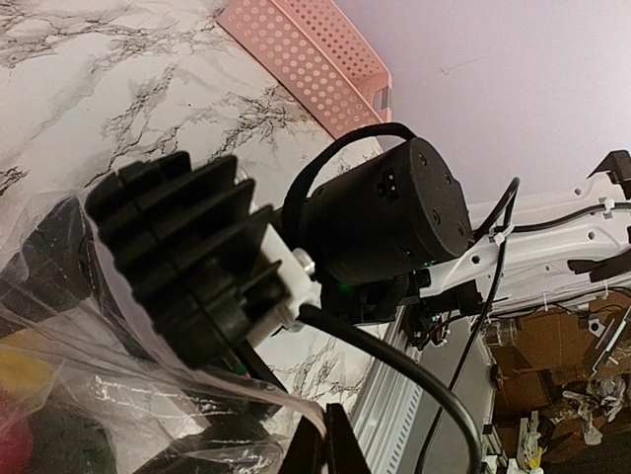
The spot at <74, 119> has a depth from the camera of 20.4 centimetres.
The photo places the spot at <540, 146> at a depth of 54.8 centimetres.
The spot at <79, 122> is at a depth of 20.8 centimetres.
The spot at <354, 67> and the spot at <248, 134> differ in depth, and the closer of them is the spot at <248, 134>.
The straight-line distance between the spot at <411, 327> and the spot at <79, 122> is 50.1 centimetres.
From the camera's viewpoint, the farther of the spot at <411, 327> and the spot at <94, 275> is the spot at <411, 327>.
